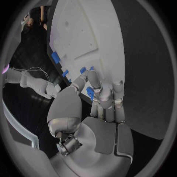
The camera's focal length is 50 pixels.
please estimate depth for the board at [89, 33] Around 7.3cm
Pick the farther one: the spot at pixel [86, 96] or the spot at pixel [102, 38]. The spot at pixel [86, 96]
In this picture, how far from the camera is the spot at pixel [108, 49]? Around 8.2cm
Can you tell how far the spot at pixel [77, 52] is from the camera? Around 12.6cm
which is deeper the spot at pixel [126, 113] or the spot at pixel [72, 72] The spot at pixel [72, 72]
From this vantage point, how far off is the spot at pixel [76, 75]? Around 23.6cm
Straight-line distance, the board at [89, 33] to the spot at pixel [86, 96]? Around 36.6cm
